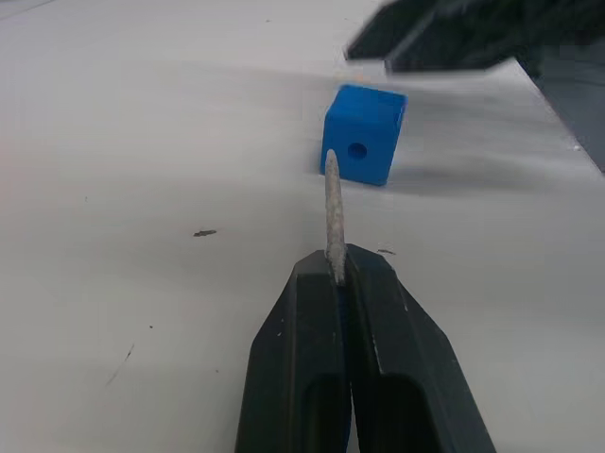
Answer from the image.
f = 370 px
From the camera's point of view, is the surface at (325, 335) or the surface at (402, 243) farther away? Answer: The surface at (402, 243)
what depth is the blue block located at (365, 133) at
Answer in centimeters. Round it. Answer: 14 centimeters
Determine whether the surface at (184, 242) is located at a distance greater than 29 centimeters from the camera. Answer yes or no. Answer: No
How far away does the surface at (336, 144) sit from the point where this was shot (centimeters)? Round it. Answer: 15 centimeters
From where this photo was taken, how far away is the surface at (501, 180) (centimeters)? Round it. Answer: 16 centimeters
